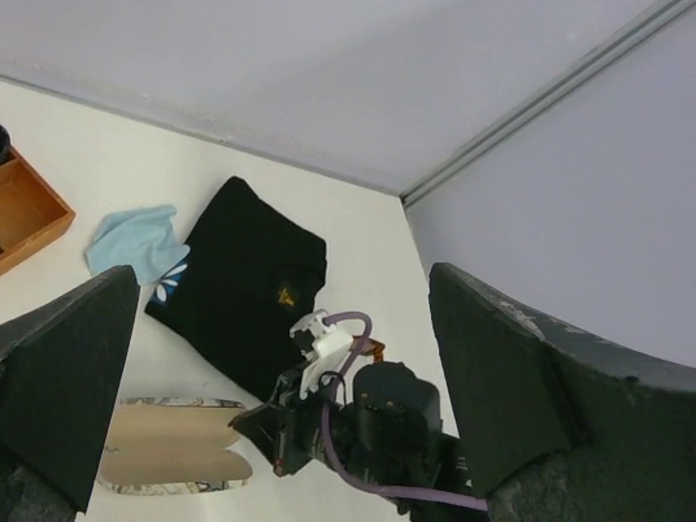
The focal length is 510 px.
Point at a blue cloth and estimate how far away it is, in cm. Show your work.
Location: (138, 236)
Endpoints: (85, 254), (178, 241)
Apparent size = sqrt((178 - 85)**2 + (254 - 241)**2) = 94 px
True size ~ 12.2 cm
Depth = focal length * true size / apparent size = 510 * 12.2 / 94 = 66.2 cm
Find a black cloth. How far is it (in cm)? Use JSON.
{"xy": [252, 278], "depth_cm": 70.5}
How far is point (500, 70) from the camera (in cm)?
84.6
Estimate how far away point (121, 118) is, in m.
0.743
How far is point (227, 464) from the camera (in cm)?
55.1
